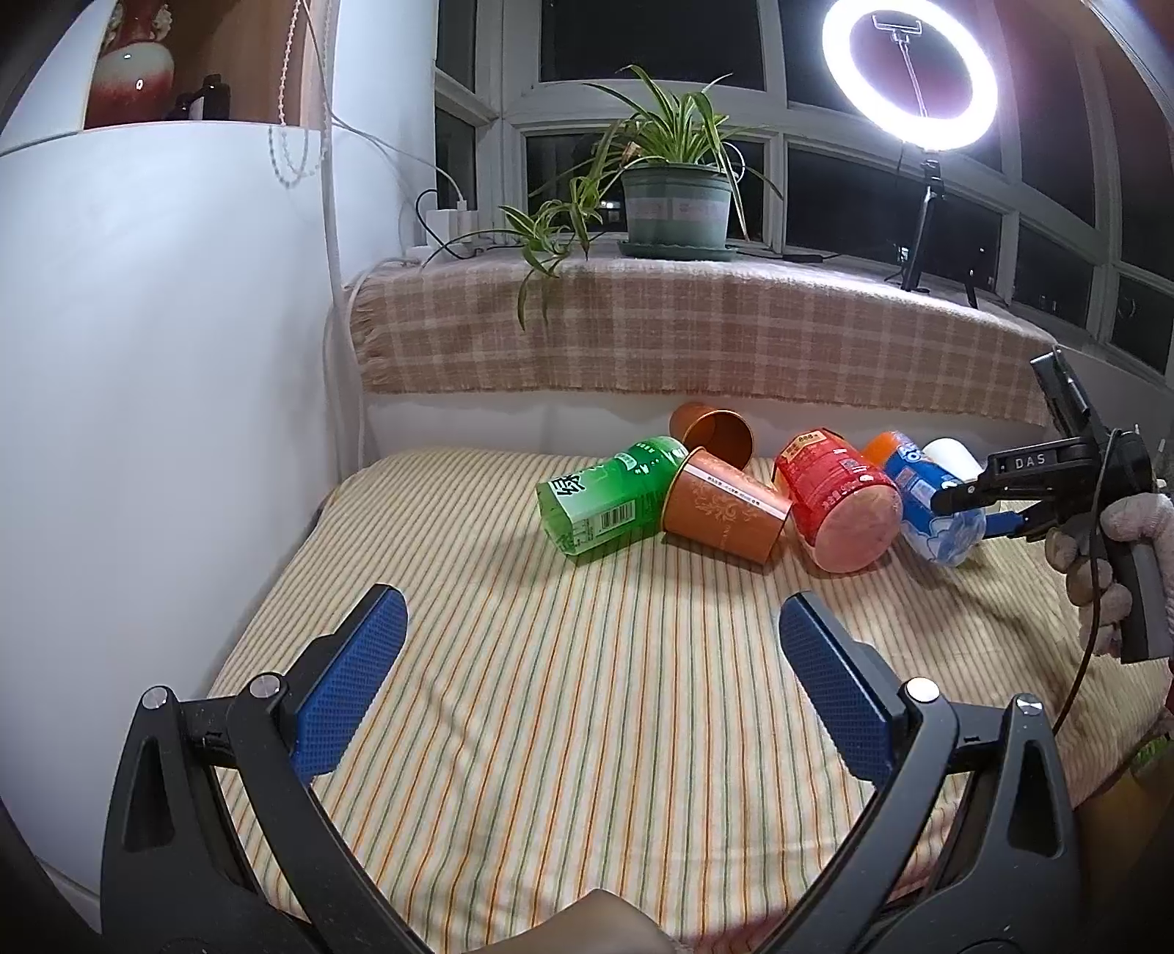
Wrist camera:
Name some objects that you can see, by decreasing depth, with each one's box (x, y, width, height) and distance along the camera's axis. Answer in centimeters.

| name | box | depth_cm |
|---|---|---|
| white power adapter | [456, 208, 28, 37] | 58.4 |
| white power adapter | [425, 209, 34, 41] | 55.7 |
| green potted plant | [489, 65, 259, 263] | 40.9 |
| plaid cloth | [351, 250, 703, 175] | 40.5 |
| orange paper cup | [669, 401, 85, 69] | 40.2 |
| orange paper cup | [663, 448, 127, 116] | 30.3 |
| green plastic bottle | [536, 437, 152, 119] | 30.1 |

